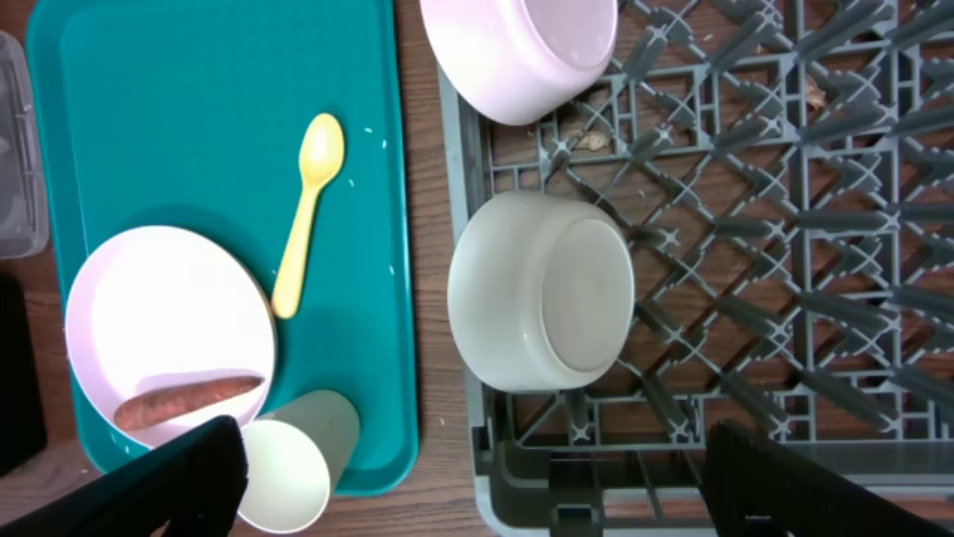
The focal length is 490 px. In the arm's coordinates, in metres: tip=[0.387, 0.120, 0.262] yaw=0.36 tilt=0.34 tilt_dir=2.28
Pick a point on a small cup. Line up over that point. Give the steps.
Small cup: pixel (541, 284)
Spot straight below the gripper: (509, 308)
Error right in the picture ≈ 0.015 m
Error up in the picture ≈ 0.012 m
Picture right, in the arm's axes = (cos(yaw), sin(yaw)) = (cos(0.36), sin(0.36)) = (0.936, 0.352)
Picture up, in the arm's axes = (-sin(yaw), cos(yaw)) = (-0.352, 0.936)
Move = error right × picture right + error up × picture up = 0.015 × (0.936, 0.352) + 0.012 × (-0.352, 0.936) = (0.010, 0.017) m
Goal = tip + move = (0.387, 0.120) + (0.010, 0.017) = (0.397, 0.137) m
Distance to move = √(0.010² + 0.017²) = 0.01972 m
Lined up to begin with (within 0.02 m)? 0.01972 < 0.02, so yes
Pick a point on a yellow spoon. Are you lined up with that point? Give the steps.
Yellow spoon: pixel (322, 146)
Spot straight below the gripper: (509, 308)
Error right in the picture ≈ -0.144 m
Error up in the picture ≈ 0.093 m
Picture right, in the arm's axes = (cos(yaw), sin(yaw)) = (cos(0.36), sin(0.36)) = (0.936, 0.352)
Picture up, in the arm's axes = (-sin(yaw), cos(yaw)) = (-0.352, 0.936)
Move = error right × picture right + error up × picture up = -0.144 × (0.936, 0.352) + 0.093 × (-0.352, 0.936) = (-0.168, 0.036) m
Goal = tip + move = (0.387, 0.120) + (-0.168, 0.036) = (0.219, 0.156) m
Distance to move = √((-0.168)² + 0.036²) = 0.172 m
Lined up (within 0.02 m)? 0.172 ≥ 0.02, so no
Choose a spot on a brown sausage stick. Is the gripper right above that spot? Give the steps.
Brown sausage stick: pixel (164, 403)
Spot straight below the gripper: (509, 308)
Error right in the picture ≈ -0.280 m
Error up in the picture ≈ -0.107 m
Picture right, in the arm's axes = (cos(yaw), sin(yaw)) = (cos(0.36), sin(0.36)) = (0.936, 0.352)
Picture up, in the arm's axes = (-sin(yaw), cos(yaw)) = (-0.352, 0.936)
Move = error right × picture right + error up × picture up = -0.280 × (0.936, 0.352) + (-0.107) × (-0.352, 0.936) = (-0.224, -0.199) m
Goal = tip + move = (0.387, 0.120) + (-0.224, -0.199) = (0.163, -0.079) m
Distance to move = √((-0.224)² + (-0.199)²) = 0.300 m
Lined up (within 0.02 m)? 0.300 ≥ 0.02, so no
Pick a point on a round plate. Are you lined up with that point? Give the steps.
Round plate: pixel (170, 327)
Spot straight below the gripper: (509, 308)
Error right in the picture ≈ -0.287 m
Error up in the picture ≈ -0.050 m
Picture right, in the arm's axes = (cos(yaw), sin(yaw)) = (cos(0.36), sin(0.36)) = (0.936, 0.352)
Picture up, in the arm's axes = (-sin(yaw), cos(yaw)) = (-0.352, 0.936)
Move = error right × picture right + error up × picture up = -0.287 × (0.936, 0.352) + (-0.050) × (-0.352, 0.936) = (-0.251, -0.148) m
Goal = tip + move = (0.387, 0.120) + (-0.251, -0.148) = (0.136, -0.028) m
Distance to move = √((-0.251)² + (-0.148)²) = 0.291 m
Lined up (within 0.02 m)? 0.291 ≥ 0.02, so no
